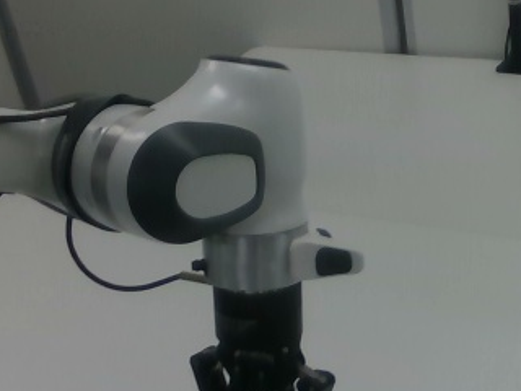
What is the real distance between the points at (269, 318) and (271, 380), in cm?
6.2
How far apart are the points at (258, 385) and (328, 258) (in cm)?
12.7
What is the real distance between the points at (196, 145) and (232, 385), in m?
0.246
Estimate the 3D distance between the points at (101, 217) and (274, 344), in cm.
17.6
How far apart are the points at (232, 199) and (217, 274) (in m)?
0.094
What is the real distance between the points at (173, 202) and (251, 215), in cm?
8.9
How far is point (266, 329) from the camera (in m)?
0.808
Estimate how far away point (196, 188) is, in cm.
69.9
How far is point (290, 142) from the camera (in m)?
0.770
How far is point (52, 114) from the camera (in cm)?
75.2
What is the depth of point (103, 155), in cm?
70.4
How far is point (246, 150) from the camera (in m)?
0.724
